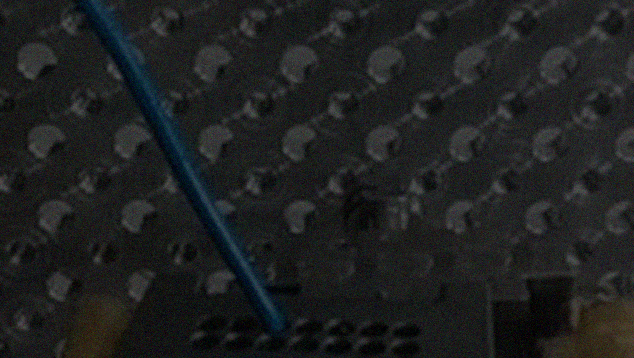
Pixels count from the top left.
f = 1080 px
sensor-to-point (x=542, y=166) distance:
26.2 cm
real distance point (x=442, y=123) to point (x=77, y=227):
9.4 cm
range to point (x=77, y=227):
26.9 cm
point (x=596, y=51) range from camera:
24.9 cm
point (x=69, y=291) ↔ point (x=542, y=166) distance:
12.3 cm
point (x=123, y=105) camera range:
25.5 cm
